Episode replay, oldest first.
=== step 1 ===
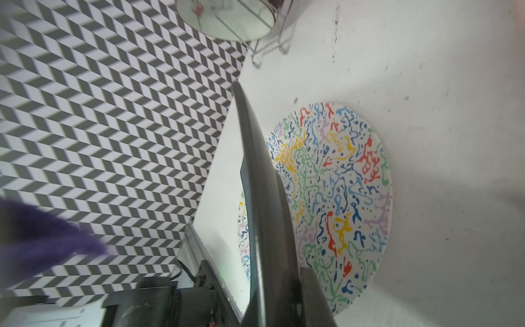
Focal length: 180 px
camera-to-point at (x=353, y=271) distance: 0.162 m
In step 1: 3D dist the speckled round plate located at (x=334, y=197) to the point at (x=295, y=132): 0.108 m
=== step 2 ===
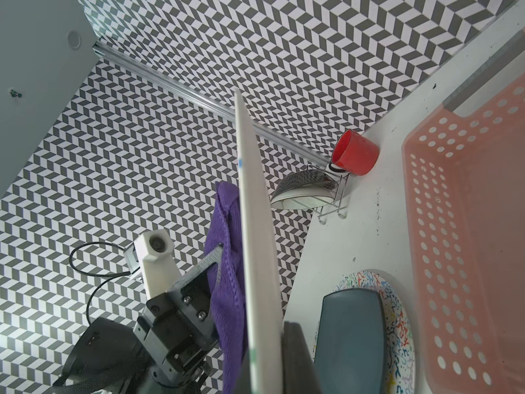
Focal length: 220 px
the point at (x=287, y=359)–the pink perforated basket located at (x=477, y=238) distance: 0.298 m
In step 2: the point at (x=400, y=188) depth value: 0.416 m
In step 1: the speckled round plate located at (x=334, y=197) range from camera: 0.190 m
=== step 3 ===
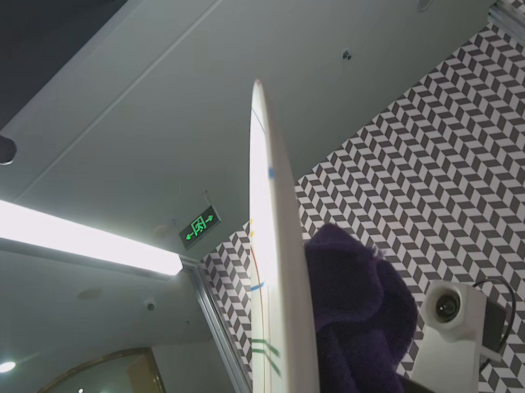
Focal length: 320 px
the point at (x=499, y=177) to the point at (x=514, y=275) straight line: 0.198 m
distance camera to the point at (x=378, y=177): 0.767 m
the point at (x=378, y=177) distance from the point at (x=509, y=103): 0.319 m
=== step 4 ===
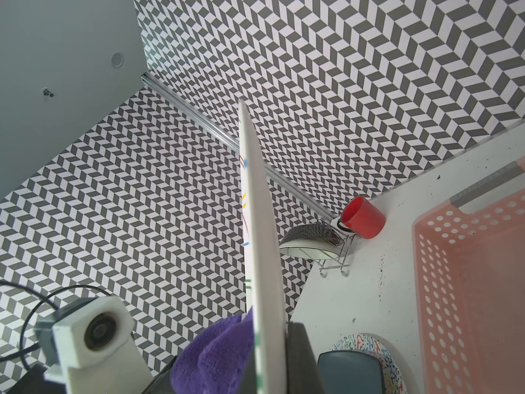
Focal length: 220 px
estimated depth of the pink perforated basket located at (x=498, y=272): 0.282 m
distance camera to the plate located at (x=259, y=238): 0.077 m
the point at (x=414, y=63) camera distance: 0.425 m
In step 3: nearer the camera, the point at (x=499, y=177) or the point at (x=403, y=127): The point at (x=499, y=177)
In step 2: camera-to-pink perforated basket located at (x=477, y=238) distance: 0.254 m
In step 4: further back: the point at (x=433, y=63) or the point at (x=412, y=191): The point at (x=412, y=191)
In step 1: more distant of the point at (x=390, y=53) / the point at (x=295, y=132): The point at (x=295, y=132)
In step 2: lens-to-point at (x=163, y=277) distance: 0.246 m
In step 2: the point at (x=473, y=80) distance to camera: 0.254 m
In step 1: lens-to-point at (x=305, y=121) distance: 0.250 m
